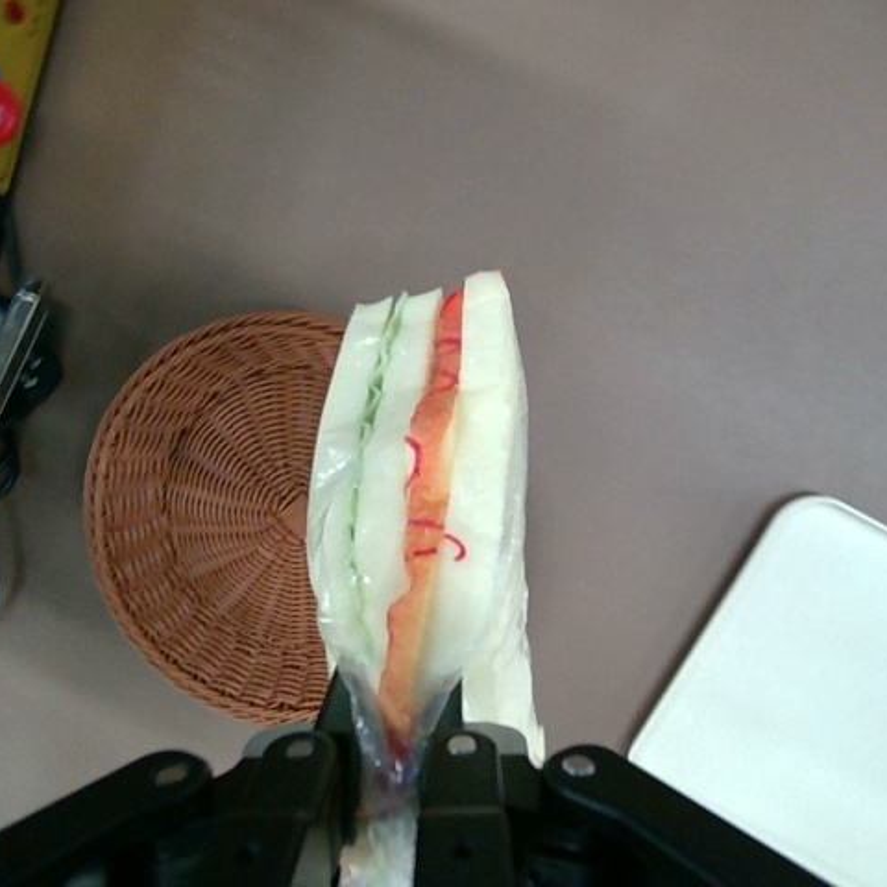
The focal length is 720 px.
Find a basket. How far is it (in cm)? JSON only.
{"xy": [206, 520], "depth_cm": 53.8}
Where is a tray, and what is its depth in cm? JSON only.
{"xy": [871, 693], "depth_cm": 51.9}
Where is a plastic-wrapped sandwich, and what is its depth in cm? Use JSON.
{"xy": [427, 509], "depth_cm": 14.7}
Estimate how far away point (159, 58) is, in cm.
50.4
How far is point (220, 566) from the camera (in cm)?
54.2
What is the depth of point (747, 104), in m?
0.470
